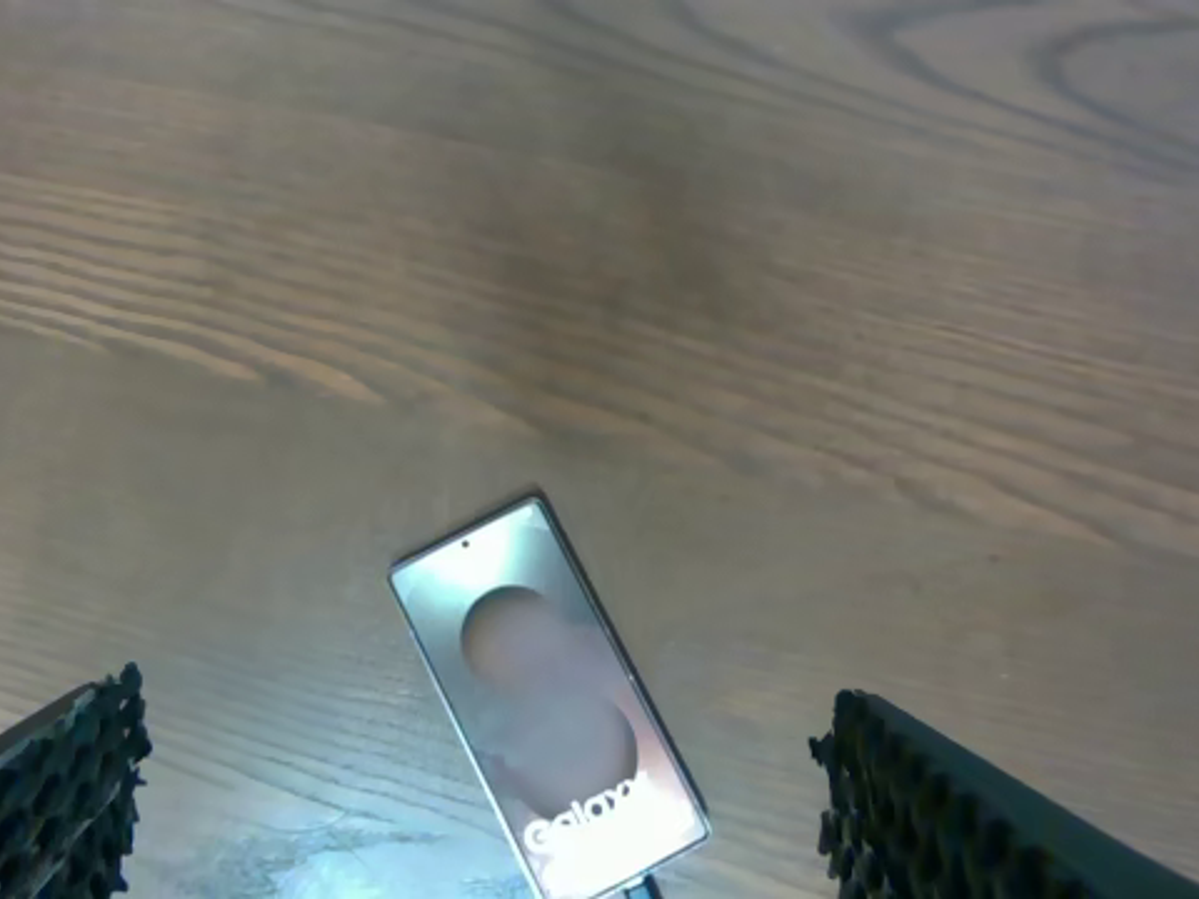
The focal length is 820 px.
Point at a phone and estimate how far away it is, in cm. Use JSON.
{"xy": [590, 790], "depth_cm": 35.1}
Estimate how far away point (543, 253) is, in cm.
39.9
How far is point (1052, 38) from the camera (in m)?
0.424
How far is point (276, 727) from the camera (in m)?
0.357
